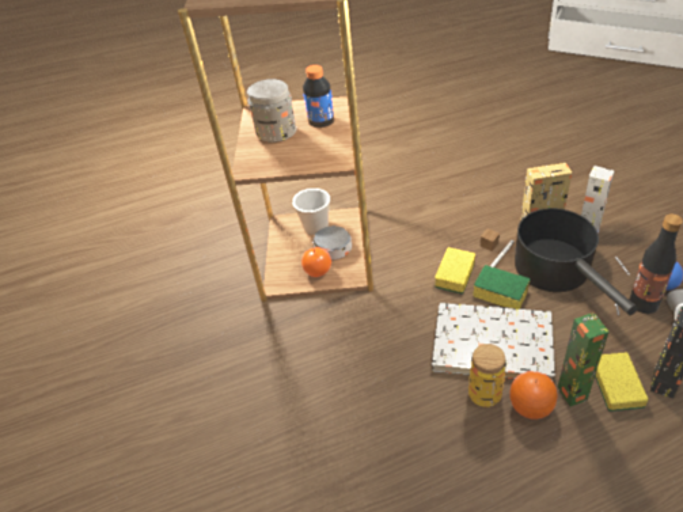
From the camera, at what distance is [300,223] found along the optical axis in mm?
1480

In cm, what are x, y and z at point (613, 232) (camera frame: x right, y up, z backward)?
(63.6, 5.4, -136.4)

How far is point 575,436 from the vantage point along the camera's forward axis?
40.18 inches

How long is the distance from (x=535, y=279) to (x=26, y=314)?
1.082 metres

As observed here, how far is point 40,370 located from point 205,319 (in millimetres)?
318

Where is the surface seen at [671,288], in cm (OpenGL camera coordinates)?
(68.3, -6.8, -119.6)

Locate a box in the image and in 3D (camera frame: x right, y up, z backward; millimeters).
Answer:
(581, 359), at (395, -170, -967)

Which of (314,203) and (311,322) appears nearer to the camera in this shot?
(311,322)

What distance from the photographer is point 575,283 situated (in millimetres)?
1239

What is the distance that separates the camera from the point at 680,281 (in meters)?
1.191

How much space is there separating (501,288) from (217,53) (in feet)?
4.857

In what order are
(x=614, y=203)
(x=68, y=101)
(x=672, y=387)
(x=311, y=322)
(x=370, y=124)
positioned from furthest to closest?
(x=68, y=101) → (x=370, y=124) → (x=614, y=203) → (x=311, y=322) → (x=672, y=387)

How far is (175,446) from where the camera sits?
110.4 cm

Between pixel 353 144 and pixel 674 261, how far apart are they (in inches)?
25.25

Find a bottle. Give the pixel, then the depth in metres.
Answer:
[318, 98], 1.163 metres

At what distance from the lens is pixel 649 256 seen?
1.103 m

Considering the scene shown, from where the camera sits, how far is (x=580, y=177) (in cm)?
152.2

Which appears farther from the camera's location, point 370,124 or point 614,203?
point 370,124

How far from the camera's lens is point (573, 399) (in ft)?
3.434
